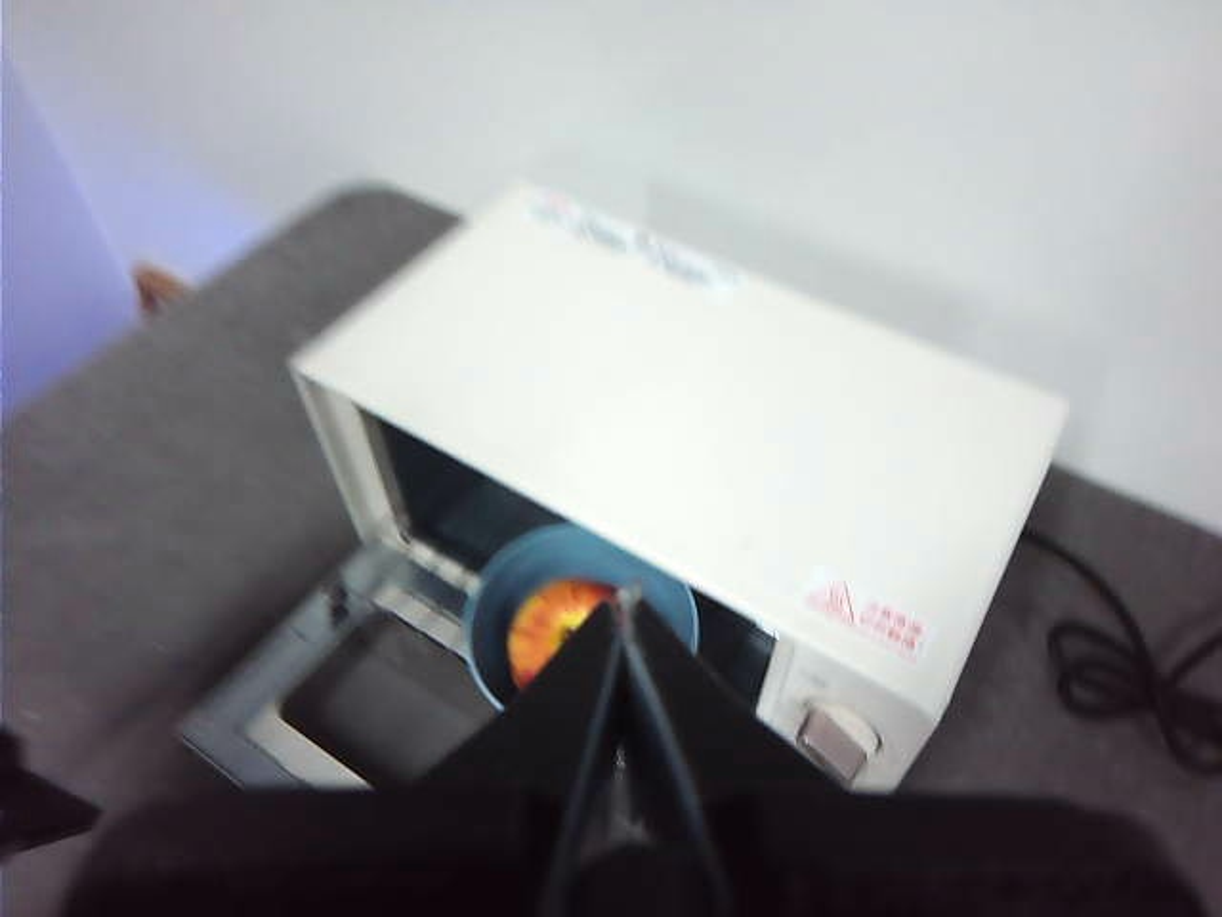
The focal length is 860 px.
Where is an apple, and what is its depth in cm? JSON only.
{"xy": [558, 610], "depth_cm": 43.3}
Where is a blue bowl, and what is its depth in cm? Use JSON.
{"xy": [554, 553], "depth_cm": 46.9}
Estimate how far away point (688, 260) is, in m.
0.508
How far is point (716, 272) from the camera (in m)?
0.502
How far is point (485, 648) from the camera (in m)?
0.436
